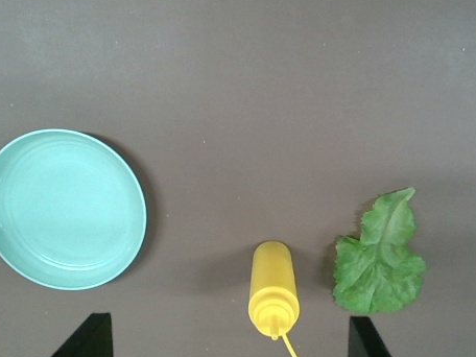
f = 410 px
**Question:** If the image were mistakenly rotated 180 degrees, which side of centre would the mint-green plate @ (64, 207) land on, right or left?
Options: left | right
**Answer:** right

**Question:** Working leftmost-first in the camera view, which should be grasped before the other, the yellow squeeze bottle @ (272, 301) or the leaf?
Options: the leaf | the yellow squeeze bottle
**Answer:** the yellow squeeze bottle

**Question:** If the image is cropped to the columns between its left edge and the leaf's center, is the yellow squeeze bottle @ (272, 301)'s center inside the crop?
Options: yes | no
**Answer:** yes

